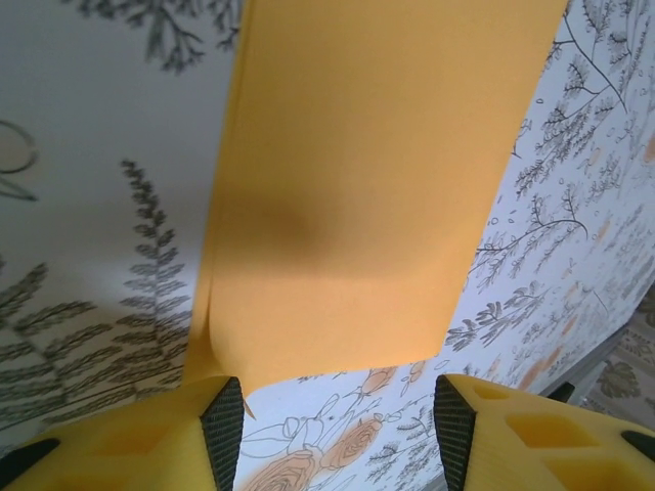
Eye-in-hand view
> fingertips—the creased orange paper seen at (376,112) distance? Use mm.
about 65 mm
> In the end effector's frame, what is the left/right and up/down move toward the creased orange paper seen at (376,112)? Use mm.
right 8 mm, up 60 mm
